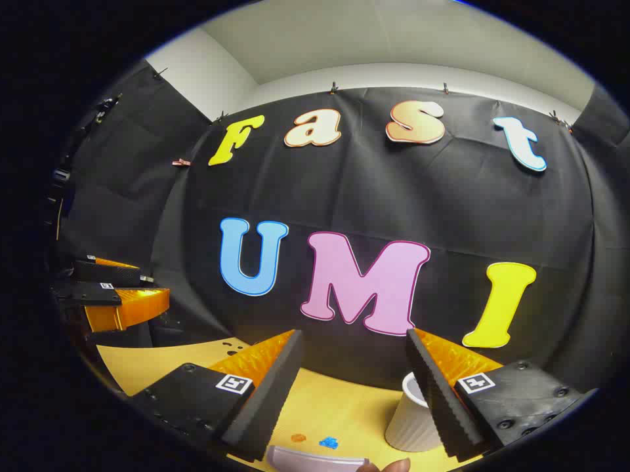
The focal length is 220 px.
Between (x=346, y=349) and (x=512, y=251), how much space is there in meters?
0.641

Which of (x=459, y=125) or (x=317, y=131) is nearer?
(x=459, y=125)

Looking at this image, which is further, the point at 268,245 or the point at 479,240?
the point at 268,245

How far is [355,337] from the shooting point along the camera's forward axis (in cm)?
59.4

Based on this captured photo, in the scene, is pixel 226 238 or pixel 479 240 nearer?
pixel 479 240

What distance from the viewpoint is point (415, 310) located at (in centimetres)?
51.7

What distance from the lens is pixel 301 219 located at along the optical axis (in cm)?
70.3

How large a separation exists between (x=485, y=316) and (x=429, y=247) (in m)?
0.303

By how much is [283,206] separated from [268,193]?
3.80 inches

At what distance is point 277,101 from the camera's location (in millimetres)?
871

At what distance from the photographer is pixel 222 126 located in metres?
1.054

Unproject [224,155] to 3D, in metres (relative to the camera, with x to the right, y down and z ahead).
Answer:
(-0.485, -0.466, 0.942)

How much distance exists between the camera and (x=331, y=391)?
520 millimetres

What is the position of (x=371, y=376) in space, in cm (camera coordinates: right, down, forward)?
(16.7, 56.1, 56.1)

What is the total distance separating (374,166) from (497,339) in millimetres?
748

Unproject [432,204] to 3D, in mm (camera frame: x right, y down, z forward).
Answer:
(332, -107, 525)

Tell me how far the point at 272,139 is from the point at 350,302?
0.785 meters

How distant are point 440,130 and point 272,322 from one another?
3.237 ft

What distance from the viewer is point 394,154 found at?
1.941 ft

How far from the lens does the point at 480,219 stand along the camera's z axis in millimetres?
454

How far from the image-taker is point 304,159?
2.374 feet
